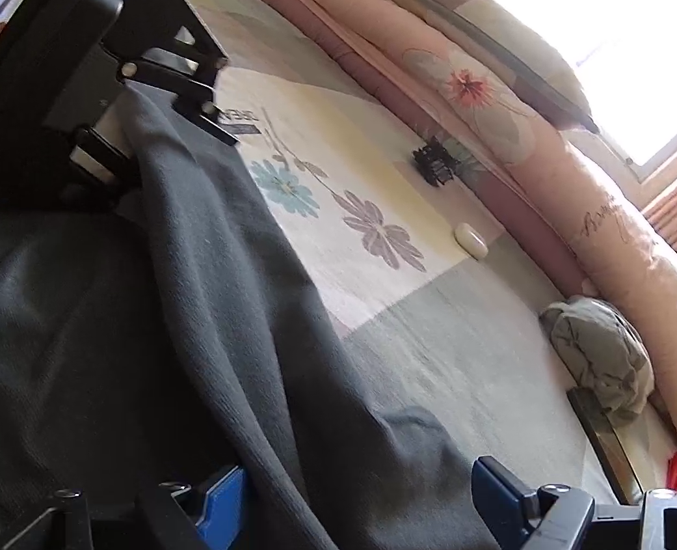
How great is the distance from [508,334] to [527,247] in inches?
15.35

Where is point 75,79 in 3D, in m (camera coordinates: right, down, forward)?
(-0.109, -0.085, 0.170)

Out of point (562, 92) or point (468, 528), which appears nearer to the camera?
point (468, 528)

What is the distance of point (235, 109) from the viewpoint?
460 millimetres

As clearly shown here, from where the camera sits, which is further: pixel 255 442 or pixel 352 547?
pixel 352 547

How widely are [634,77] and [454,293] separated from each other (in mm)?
2468

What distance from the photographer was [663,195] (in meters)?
1.991

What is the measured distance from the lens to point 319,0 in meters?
0.951

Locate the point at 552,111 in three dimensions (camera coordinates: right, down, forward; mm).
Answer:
(416, -341, 868)

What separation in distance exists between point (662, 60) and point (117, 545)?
292.0cm

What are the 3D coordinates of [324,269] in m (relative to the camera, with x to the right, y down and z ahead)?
(-0.010, -0.004, 0.356)

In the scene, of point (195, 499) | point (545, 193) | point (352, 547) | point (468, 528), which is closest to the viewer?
point (195, 499)

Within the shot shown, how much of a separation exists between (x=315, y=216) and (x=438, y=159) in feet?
1.266

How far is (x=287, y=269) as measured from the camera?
0.928 ft

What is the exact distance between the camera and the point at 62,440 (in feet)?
0.469

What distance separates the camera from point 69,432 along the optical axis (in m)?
0.146

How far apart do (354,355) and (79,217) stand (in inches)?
7.14

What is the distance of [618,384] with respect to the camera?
21.22 inches

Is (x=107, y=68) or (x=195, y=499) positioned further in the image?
(x=107, y=68)

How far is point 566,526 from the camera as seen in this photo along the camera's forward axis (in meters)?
0.070

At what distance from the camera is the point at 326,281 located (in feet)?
1.132

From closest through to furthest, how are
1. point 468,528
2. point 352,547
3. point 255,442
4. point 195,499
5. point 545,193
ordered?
point 195,499
point 255,442
point 352,547
point 468,528
point 545,193

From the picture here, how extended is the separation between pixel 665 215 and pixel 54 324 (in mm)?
2497
